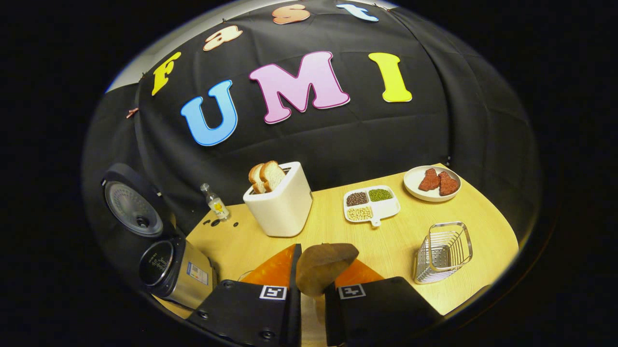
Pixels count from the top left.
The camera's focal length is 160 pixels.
farther from camera (pixel [416, 82] vs the wooden spoon @ [324, 273]) = pixel [416, 82]
pixel [413, 187] observed depth = 42 cm
pixel [320, 191] camera range = 59 cm
nearer of pixel [252, 119] and pixel [330, 239] = pixel [330, 239]
Euclidean distance pixel [320, 191] to the wooden spoon @ [324, 273] = 53 cm
range to pixel [242, 158] = 64 cm
pixel [280, 234] depth value = 41 cm
